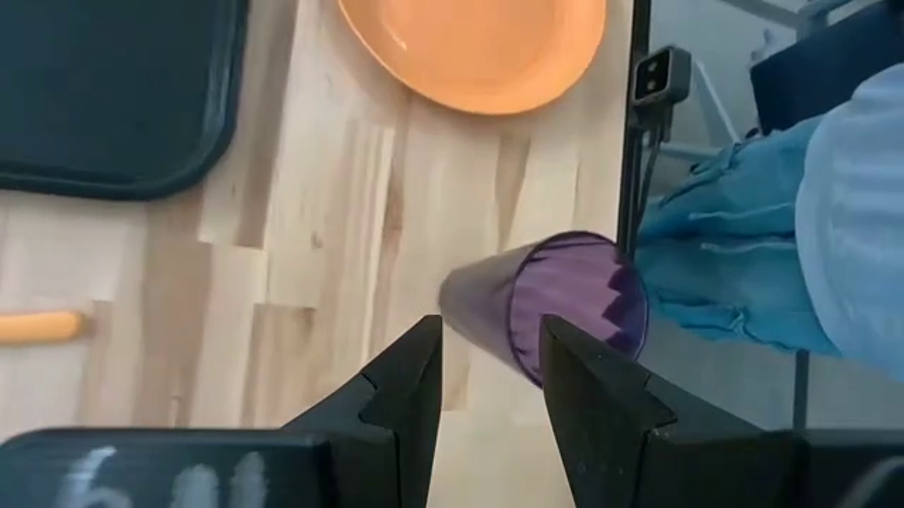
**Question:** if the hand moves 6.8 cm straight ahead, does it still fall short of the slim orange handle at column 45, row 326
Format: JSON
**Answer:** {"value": true}

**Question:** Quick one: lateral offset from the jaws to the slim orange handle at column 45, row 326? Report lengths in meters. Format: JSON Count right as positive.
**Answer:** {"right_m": -0.277}

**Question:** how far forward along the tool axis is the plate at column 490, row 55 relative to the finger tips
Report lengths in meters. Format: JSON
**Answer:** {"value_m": 0.355}

